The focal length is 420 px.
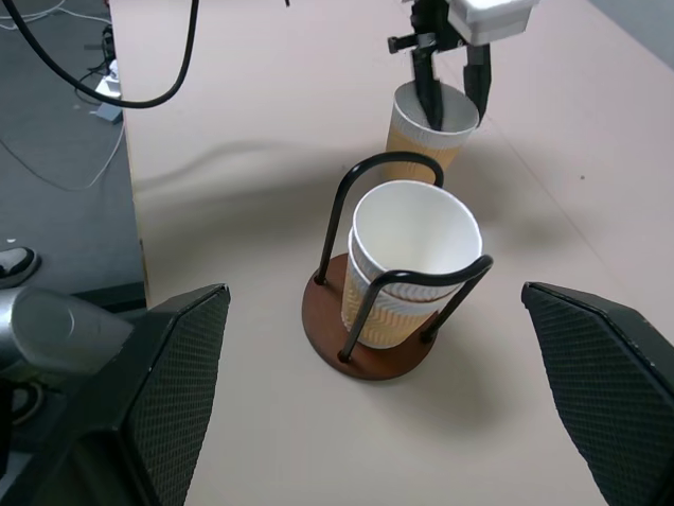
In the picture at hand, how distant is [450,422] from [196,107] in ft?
1.23

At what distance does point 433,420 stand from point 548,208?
254mm

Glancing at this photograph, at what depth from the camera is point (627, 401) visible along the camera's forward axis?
0.221ft

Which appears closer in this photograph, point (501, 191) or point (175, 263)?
point (175, 263)

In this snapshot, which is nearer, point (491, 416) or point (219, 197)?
point (491, 416)

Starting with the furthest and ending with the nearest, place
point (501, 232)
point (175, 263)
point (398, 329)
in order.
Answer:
point (501, 232)
point (175, 263)
point (398, 329)

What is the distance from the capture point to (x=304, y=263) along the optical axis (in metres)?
0.34

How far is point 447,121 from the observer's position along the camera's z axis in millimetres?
366

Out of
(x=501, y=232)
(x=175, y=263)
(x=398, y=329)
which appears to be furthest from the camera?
(x=501, y=232)

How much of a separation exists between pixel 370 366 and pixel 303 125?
0.26m

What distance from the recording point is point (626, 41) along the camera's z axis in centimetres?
67.3

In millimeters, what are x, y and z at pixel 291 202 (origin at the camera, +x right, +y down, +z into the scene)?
(-40, -46, 378)

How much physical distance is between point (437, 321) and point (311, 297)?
93mm

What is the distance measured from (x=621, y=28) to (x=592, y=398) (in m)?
0.86

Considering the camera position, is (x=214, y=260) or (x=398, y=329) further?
(x=214, y=260)

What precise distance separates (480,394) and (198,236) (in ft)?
0.82

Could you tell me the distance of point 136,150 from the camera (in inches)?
15.20

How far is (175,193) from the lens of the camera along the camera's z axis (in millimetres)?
365

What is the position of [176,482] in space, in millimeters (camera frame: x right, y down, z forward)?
(-27, 38, 68)

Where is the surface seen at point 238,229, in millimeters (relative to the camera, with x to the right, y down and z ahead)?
(-82, -19, 353)

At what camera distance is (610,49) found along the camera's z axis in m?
0.65

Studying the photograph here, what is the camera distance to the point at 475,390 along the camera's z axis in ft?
0.98

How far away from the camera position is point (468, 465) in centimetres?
27.1
